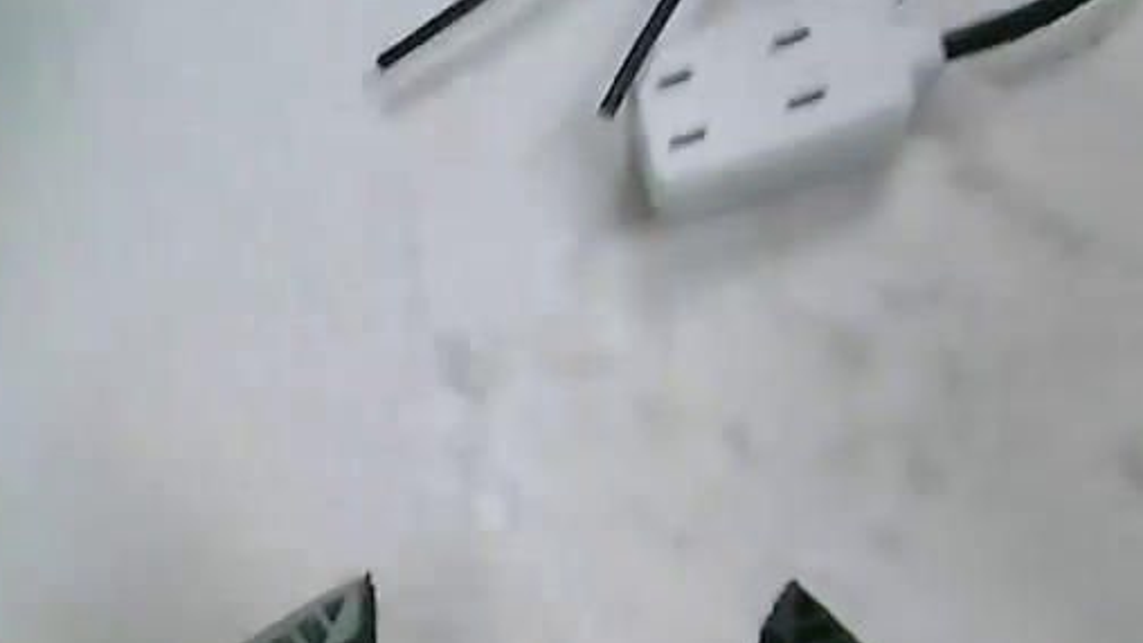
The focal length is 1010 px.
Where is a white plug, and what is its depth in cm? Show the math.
Location: (786, 95)
Edges: (638, 143), (942, 45)
Span in pixels = sqrt((942 - 638)^2 + (143 - 45)^2) = 319 px
Actual span: about 5.8 cm
Distance from the camera = focal length * actual span / span in pixels = 1010 * 5.8 / 319 = 18.4 cm
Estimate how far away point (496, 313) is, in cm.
23.0
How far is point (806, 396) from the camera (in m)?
0.205
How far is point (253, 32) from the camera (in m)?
0.254
